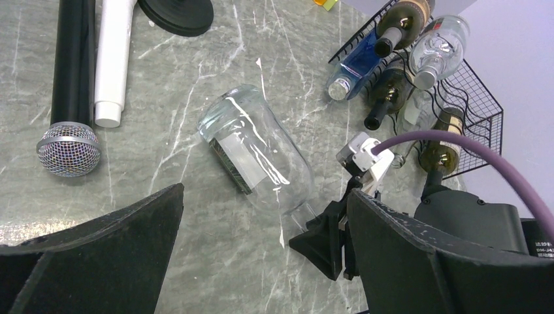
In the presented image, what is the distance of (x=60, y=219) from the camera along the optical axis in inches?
10.77

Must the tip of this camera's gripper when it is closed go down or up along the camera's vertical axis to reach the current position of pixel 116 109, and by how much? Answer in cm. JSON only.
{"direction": "up", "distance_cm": 7.3}

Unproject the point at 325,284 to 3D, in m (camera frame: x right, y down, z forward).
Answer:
(0.072, 0.182, 0.408)

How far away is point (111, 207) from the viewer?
30.0 cm

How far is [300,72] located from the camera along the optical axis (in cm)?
54.6

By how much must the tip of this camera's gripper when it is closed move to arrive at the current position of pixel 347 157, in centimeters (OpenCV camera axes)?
(7.5, -1.8, 12.4)

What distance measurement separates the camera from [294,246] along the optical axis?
14.62 inches

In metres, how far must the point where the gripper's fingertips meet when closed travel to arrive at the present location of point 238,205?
0.239

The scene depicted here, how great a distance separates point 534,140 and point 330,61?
1.734 feet

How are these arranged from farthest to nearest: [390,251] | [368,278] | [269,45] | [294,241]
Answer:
1. [269,45]
2. [294,241]
3. [368,278]
4. [390,251]

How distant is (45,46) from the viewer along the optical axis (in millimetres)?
321

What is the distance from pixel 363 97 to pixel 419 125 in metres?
0.160

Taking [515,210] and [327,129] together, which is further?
[327,129]

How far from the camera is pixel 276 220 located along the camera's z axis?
1.322 feet

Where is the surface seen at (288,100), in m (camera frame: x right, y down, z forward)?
(0.022, -0.104, 0.503)

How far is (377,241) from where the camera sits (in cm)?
10.6

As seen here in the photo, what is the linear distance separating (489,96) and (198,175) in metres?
0.796

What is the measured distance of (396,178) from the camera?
23.22 inches

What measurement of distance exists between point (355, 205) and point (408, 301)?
5.7 cm

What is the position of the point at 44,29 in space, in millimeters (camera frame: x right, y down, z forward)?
(-272, -151, 327)

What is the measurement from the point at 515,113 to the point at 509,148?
87mm

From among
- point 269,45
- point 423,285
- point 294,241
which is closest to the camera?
point 423,285

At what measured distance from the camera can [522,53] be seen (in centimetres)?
69.8

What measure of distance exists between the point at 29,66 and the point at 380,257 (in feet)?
1.294

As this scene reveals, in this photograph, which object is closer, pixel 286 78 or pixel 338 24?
pixel 286 78

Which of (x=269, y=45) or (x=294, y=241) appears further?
(x=269, y=45)

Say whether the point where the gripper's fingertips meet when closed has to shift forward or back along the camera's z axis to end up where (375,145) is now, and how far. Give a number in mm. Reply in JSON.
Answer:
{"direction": "forward", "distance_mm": 129}
